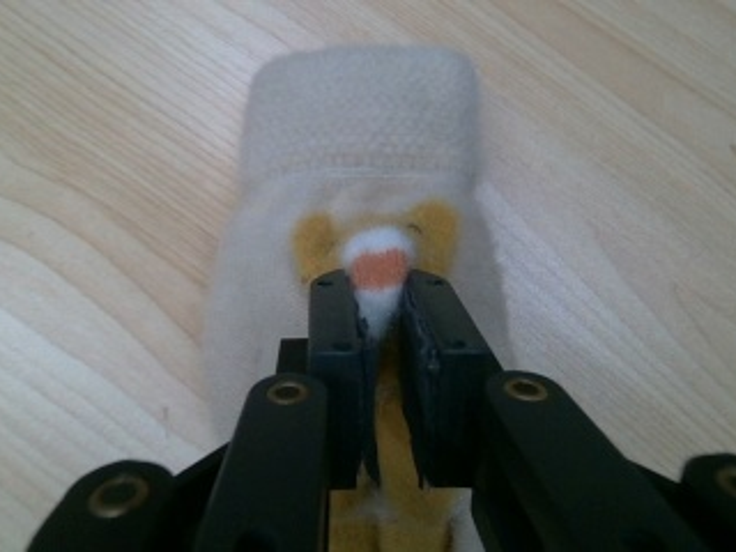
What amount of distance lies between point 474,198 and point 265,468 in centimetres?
13.1

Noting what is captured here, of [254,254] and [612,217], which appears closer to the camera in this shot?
[254,254]

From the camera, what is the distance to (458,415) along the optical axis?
0.254 ft

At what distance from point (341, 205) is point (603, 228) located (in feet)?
0.308

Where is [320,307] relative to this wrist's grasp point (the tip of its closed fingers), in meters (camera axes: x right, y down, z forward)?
(-0.009, -0.001, -0.023)

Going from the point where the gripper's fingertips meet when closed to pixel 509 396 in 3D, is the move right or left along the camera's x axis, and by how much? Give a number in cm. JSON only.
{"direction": "right", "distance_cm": 1.8}

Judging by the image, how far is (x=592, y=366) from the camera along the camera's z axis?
16.7 cm

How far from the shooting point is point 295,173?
152mm

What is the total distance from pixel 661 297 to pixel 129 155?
0.186 m

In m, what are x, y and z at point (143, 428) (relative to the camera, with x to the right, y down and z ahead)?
(-0.071, 0.049, 0.153)

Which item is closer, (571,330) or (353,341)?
(353,341)

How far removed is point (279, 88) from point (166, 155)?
1.79 inches

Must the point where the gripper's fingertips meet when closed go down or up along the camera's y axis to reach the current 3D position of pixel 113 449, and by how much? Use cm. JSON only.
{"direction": "down", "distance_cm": 4.8}

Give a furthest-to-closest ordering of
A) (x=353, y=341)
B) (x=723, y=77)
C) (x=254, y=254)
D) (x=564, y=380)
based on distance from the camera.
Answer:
(x=723, y=77), (x=564, y=380), (x=254, y=254), (x=353, y=341)

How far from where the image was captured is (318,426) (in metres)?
0.063

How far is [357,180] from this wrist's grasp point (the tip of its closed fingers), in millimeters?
48

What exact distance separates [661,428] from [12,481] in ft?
0.673

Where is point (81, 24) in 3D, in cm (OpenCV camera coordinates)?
(-10.4, -9.2, 17.4)

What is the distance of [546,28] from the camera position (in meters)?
0.185

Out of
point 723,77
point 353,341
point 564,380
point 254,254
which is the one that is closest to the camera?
point 353,341

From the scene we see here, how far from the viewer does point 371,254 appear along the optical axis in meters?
0.113

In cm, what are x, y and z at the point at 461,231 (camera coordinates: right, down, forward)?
(2.7, -1.3, 15.1)

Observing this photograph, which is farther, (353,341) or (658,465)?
(658,465)

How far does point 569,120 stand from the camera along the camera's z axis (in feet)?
0.591

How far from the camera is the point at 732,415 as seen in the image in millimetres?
167

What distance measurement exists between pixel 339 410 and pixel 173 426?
0.101 m

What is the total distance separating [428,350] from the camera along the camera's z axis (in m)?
0.080
